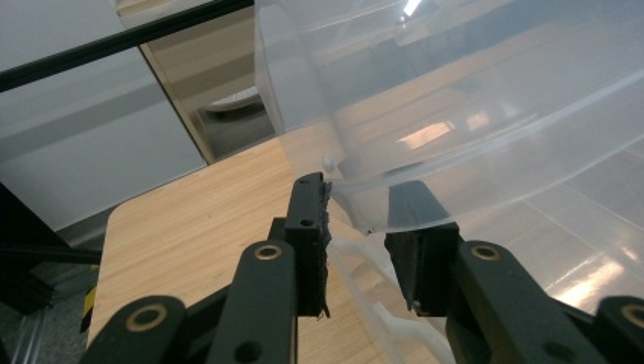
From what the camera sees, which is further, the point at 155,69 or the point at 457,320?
the point at 155,69

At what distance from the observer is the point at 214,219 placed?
40.0 cm

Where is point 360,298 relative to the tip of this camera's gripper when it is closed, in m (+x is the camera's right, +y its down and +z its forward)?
(0.023, 0.092, 0.167)

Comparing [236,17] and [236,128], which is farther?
[236,128]

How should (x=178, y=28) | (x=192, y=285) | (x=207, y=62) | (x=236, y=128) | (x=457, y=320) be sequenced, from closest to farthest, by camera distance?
(x=457, y=320) → (x=192, y=285) → (x=178, y=28) → (x=207, y=62) → (x=236, y=128)

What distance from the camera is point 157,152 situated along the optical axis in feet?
4.535

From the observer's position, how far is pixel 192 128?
4.603 feet

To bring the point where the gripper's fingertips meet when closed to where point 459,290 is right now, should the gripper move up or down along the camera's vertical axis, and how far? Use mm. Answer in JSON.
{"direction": "down", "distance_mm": 17}

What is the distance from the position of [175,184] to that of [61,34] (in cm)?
99.6

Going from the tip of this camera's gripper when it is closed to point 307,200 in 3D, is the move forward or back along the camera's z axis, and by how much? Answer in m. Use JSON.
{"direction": "back", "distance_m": 0.021}

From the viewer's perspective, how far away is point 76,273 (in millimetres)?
1243

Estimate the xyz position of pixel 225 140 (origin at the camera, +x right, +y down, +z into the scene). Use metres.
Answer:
(-0.531, -0.224, 1.802)

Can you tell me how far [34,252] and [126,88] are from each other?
25.14 inches

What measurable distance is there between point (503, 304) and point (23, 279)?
151.7cm

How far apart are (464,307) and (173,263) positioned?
352 mm

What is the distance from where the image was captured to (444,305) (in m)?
0.083

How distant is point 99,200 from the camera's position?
1.387m

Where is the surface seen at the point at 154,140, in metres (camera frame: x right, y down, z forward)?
(-0.694, -0.169, 1.352)

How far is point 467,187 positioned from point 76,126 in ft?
4.885

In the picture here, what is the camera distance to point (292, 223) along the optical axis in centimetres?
8.1

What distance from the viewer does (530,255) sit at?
0.900 feet

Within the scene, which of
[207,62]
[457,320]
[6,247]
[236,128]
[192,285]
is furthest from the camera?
[236,128]

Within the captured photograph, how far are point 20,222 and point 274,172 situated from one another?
1133 mm

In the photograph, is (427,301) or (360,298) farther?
(360,298)

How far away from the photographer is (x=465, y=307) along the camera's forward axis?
72 millimetres

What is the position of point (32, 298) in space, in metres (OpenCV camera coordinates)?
(-0.996, 0.402, 1.124)

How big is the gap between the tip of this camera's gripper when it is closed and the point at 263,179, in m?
0.335
